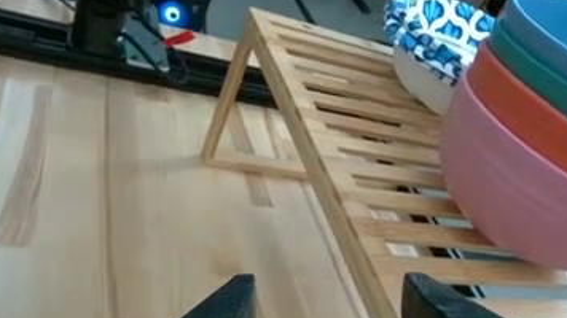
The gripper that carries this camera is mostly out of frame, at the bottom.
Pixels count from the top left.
- the slats at 422,232 lateral offset from jaws: Right 6.2 centimeters.
- forward distance from the jaw tips along the gripper's axis to the slats at 422,232: 17.6 centimeters.
